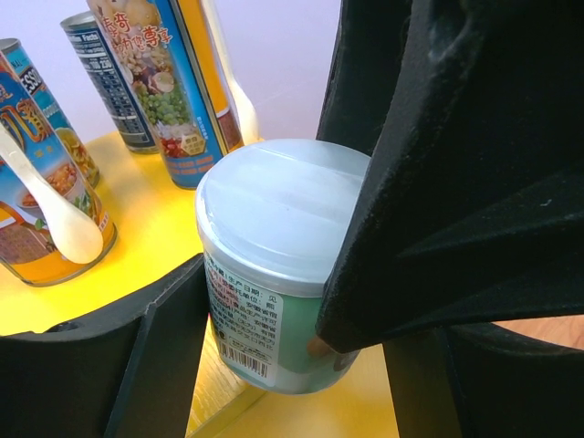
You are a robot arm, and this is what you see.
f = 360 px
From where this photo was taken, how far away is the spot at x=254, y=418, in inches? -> 6.3 inches.
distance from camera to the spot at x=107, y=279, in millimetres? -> 213 millimetres.
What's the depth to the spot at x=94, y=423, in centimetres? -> 6.6 centimetres.
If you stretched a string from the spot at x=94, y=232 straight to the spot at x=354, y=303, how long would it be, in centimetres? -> 19.4 centimetres.
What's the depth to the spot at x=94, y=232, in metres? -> 0.212 metres.
